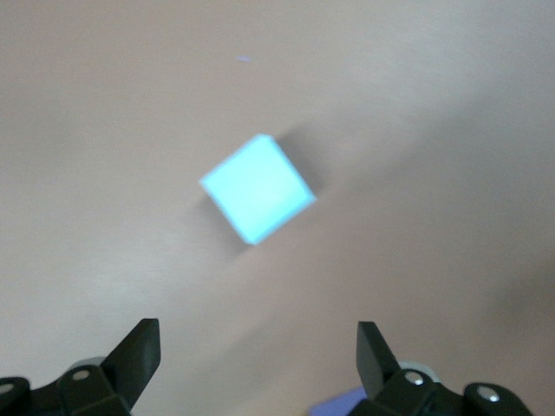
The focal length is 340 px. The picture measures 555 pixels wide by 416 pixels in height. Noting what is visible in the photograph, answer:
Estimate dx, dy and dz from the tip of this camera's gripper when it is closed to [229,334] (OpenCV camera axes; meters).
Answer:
(-0.038, 0.055, 0.156)

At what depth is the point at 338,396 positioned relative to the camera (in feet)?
1.05

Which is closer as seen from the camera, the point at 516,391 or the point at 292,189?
the point at 292,189

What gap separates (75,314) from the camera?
1.057 feet

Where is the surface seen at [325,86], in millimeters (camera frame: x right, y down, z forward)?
(41, -113, 302)

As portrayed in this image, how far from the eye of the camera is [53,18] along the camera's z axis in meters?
0.30

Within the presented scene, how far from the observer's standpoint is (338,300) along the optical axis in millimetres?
316

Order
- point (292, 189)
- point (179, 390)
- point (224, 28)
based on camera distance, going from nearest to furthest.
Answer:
point (292, 189) → point (224, 28) → point (179, 390)

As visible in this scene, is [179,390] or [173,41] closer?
[173,41]

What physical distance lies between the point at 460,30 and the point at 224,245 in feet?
0.94

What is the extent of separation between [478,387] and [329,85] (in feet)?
0.86

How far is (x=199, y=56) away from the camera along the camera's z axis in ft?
0.99

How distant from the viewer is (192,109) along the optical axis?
1.002 ft

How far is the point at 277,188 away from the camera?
0.834 ft

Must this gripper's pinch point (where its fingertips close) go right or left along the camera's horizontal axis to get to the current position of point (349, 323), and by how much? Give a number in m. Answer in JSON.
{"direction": "right", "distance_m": 0.075}

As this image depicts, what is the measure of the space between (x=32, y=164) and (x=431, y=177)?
0.37 m

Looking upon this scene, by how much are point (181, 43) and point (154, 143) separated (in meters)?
0.09

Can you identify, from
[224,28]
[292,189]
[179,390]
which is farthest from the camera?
[179,390]

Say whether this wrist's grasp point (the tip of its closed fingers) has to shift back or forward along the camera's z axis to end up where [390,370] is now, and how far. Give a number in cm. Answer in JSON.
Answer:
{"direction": "back", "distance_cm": 5.0}

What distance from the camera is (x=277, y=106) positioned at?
0.30 metres

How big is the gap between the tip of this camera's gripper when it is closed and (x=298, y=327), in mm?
163

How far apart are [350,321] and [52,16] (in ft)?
1.28

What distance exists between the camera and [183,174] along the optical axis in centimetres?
31.0

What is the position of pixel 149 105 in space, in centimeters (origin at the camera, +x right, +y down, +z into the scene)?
(-12.0, -9.7, 30.6)

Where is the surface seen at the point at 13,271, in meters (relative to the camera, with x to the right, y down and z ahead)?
(-0.257, 0.058, 0.321)

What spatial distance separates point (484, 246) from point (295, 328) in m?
0.19
